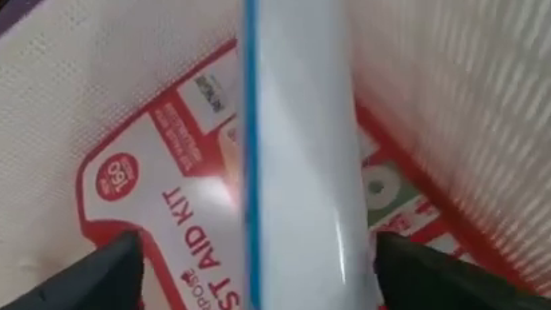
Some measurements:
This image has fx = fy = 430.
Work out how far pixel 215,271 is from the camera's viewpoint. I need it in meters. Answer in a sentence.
The depth of pixel 215,271 is 0.201 meters.
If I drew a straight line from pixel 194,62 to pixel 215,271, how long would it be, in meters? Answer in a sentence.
The straight-line distance between pixel 194,62 and pixel 215,271 is 0.128 meters.
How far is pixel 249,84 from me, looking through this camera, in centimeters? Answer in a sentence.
Pixel 249,84 is at a depth of 11.6 centimeters.
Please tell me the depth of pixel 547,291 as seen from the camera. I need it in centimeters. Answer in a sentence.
Relative to the camera, pixel 547,291 sits at a depth of 16.5 centimeters.
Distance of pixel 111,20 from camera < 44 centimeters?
yes
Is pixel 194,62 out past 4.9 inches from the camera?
yes
